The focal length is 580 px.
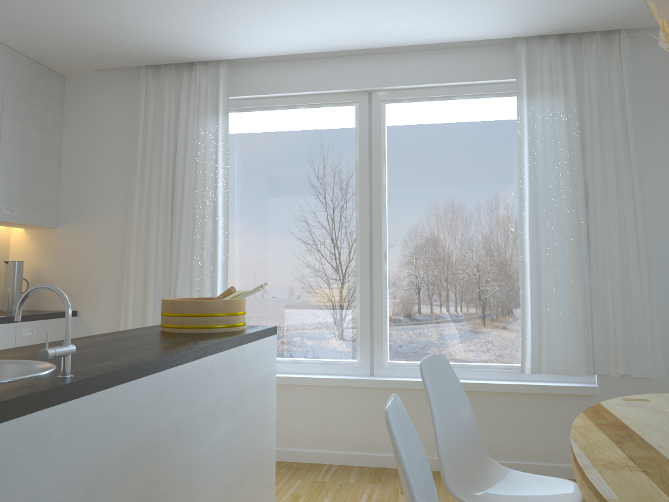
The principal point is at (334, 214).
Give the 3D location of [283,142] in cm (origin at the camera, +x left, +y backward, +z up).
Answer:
(36, -410, 51)

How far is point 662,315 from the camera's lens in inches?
135

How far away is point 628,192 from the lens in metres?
3.48

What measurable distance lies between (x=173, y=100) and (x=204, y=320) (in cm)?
219

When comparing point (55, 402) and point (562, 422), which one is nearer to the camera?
point (55, 402)

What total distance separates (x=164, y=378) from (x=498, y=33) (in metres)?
2.94

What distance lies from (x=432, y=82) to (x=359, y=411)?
2198mm

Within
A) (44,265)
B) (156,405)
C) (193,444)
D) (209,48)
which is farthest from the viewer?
(44,265)

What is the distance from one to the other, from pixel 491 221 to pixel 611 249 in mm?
725

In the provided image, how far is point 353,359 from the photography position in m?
3.84

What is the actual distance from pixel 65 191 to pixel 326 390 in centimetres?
240

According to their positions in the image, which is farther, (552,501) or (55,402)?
(552,501)

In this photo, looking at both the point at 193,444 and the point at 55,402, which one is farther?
the point at 193,444

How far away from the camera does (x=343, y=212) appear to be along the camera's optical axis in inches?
156

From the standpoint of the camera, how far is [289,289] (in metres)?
3.97

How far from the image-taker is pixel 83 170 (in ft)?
14.0

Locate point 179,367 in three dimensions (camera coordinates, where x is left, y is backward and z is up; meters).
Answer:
(0.48, -1.79, -0.47)

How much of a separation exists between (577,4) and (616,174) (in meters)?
1.03

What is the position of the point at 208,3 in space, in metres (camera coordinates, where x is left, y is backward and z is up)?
(0.70, -3.23, 1.18)

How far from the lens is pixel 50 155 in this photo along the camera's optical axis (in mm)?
4215

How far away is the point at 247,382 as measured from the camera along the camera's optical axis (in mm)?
2386

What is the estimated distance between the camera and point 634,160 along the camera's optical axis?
3483 mm

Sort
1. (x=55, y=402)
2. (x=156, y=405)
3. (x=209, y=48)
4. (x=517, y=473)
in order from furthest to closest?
(x=209, y=48), (x=517, y=473), (x=156, y=405), (x=55, y=402)
